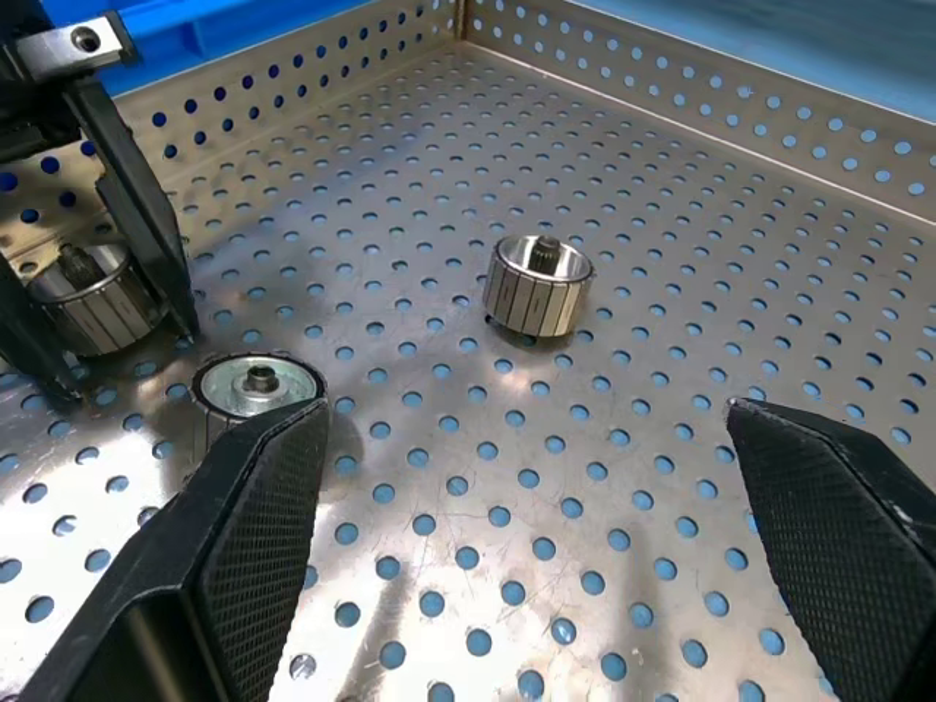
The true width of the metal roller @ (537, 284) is 0.034 meters.
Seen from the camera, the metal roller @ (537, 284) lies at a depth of 0.191 meters.
